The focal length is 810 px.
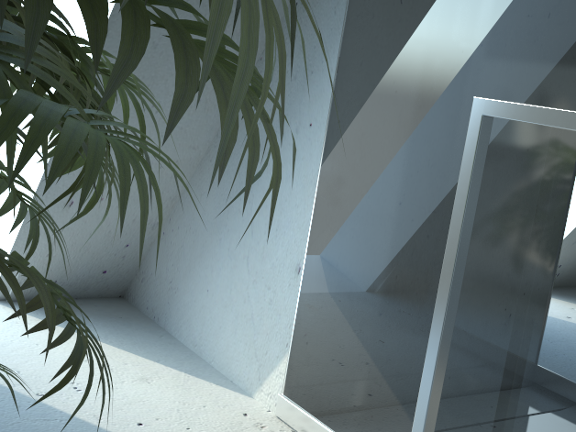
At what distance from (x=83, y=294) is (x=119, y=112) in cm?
84

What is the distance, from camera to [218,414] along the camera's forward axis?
2049 millimetres

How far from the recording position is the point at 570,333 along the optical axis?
1.36 meters

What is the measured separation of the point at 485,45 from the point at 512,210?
0.33 m

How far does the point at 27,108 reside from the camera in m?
0.49

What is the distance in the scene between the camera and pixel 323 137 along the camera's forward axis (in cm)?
197

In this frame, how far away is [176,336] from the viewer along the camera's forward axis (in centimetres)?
256

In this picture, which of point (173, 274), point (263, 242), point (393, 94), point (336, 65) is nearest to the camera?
point (393, 94)

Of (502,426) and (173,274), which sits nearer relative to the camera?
(502,426)

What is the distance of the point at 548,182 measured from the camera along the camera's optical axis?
1411mm

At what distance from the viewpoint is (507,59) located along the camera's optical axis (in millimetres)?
1499

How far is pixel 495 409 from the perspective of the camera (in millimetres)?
1494

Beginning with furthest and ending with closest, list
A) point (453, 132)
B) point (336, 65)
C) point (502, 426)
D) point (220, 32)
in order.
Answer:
point (336, 65) → point (453, 132) → point (502, 426) → point (220, 32)

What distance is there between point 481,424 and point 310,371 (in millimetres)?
551

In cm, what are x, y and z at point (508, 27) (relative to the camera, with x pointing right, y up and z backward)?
(42, 36, -150)

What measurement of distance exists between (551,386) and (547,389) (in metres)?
0.01

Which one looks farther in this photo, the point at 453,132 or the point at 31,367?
the point at 31,367

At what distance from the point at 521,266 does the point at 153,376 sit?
3.77 feet

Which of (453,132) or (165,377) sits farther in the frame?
(165,377)

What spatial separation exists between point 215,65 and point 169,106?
1.88 metres

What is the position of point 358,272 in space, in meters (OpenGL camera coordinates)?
(0.16, -0.13, -1.84)

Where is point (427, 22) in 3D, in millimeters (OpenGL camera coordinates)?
(294, 408, -1683)

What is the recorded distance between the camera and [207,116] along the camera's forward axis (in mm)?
2345
